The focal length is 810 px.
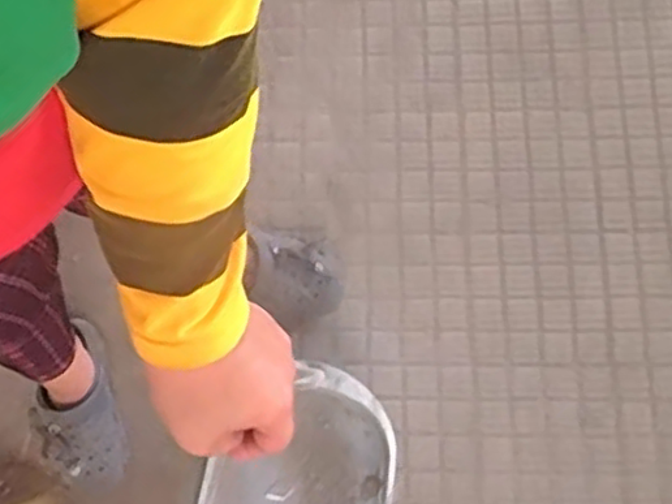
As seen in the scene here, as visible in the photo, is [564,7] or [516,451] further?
[564,7]

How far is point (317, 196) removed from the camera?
4.383 ft

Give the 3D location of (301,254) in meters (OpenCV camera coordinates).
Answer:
(-0.053, 0.004, 1.233)

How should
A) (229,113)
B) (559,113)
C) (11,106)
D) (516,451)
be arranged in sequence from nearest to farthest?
(11,106) → (229,113) → (516,451) → (559,113)

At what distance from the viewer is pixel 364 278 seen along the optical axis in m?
1.297

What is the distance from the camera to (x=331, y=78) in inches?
53.60

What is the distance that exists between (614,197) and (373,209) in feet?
1.277

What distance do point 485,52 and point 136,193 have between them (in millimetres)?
1114

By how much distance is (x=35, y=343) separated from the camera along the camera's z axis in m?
0.971

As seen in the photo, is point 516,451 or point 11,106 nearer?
point 11,106

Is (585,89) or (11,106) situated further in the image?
(585,89)

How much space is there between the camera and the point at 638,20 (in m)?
1.416

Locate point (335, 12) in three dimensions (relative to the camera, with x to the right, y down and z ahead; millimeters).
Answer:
(-1, -416, 1391)

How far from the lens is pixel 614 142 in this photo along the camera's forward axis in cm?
135.4

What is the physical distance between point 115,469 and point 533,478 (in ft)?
2.017

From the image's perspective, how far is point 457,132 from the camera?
1.345 metres

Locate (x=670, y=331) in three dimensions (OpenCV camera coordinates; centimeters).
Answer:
(51.9, 12.3, 129.6)

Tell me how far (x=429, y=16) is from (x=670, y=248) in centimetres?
55.0

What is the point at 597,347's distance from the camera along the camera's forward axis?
1285 mm

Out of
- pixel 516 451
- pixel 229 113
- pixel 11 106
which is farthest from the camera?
pixel 516 451

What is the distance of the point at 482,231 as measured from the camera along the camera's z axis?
4.276ft

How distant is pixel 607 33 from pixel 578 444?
692 millimetres

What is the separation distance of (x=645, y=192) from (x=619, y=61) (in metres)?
0.232
